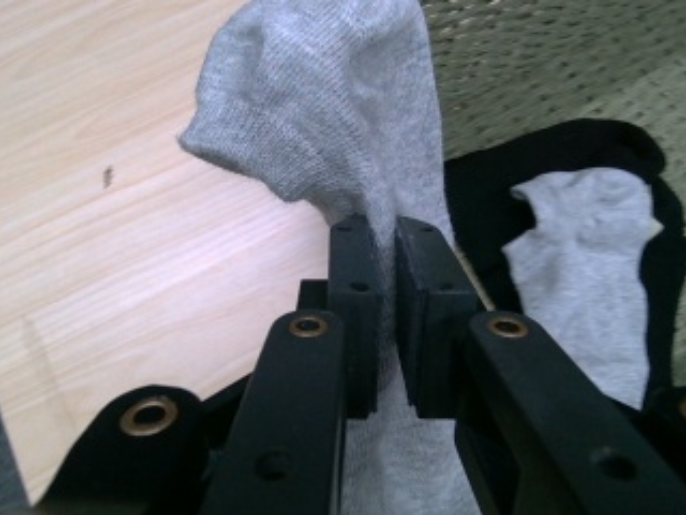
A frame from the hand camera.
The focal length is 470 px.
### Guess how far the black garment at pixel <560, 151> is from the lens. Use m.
0.294 meters

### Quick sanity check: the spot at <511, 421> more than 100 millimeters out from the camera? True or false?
false

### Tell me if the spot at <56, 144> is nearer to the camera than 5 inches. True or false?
false

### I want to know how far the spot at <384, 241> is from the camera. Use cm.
11.8 centimeters

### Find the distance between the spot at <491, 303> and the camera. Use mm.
261 millimeters

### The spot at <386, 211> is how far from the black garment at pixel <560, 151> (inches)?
8.8 inches

